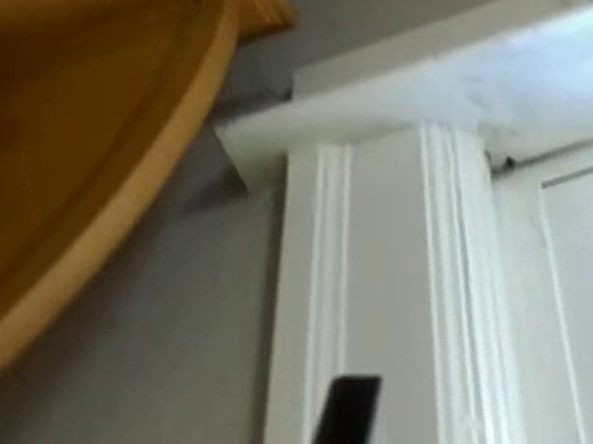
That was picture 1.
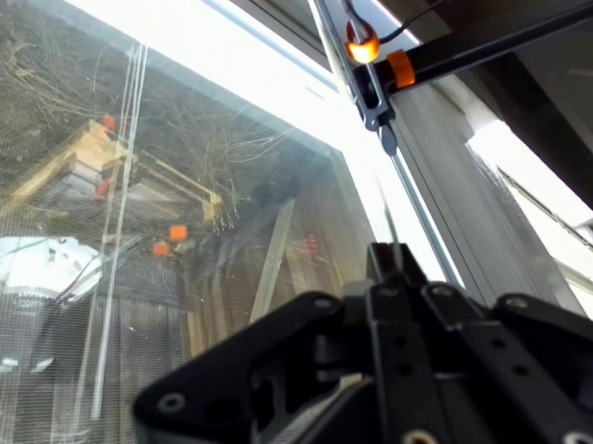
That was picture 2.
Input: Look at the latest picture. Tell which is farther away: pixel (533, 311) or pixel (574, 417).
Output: I think pixel (533, 311).
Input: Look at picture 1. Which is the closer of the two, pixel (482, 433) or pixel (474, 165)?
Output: Pixel (482, 433), I think.
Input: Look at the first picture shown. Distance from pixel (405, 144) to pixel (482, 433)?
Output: Somewhere around 19.7cm.
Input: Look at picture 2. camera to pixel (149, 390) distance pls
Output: Around 8.7cm.
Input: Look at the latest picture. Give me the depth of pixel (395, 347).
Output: I'd estimate 9.4cm.
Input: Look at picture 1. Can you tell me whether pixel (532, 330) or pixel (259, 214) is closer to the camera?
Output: pixel (532, 330)
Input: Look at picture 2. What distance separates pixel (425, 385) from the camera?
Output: I'd say 8.2cm.
